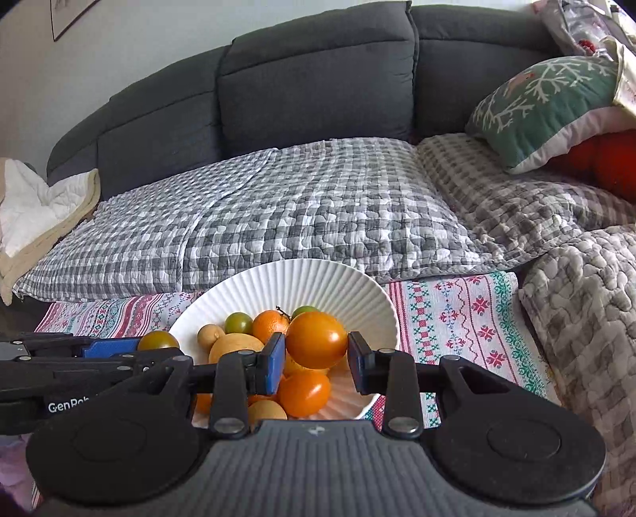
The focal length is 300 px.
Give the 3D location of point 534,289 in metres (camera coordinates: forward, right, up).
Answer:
(0.213, 0.197, -0.018)

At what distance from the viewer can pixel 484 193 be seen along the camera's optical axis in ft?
1.137

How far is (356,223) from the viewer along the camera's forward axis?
1.094 ft

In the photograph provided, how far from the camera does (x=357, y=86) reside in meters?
0.636

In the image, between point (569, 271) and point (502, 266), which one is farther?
point (502, 266)

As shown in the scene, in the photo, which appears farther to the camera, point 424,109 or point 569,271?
point 424,109

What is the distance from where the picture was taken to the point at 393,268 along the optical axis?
0.292 metres

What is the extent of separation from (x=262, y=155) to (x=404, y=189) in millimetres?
451

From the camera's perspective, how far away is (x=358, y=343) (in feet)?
0.397

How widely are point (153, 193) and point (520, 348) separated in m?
0.850

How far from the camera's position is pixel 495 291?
23.4 centimetres

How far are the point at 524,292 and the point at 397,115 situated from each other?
60.0cm

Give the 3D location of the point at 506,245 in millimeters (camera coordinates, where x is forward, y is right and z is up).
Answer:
(261, 199, 26)

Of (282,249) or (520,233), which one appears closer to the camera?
(520,233)

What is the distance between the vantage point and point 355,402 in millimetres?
176

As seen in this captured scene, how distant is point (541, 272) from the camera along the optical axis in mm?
215

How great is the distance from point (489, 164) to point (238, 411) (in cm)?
51.4

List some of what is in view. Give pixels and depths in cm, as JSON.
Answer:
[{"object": "orange tomato", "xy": [317, 339], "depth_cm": 13.7}, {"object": "white ribbed bowl", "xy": [350, 290], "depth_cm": 27.1}, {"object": "green tomato", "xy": [158, 340], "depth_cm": 17.6}, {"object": "quilted sofa seat", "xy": [302, 215], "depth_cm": 36.1}]
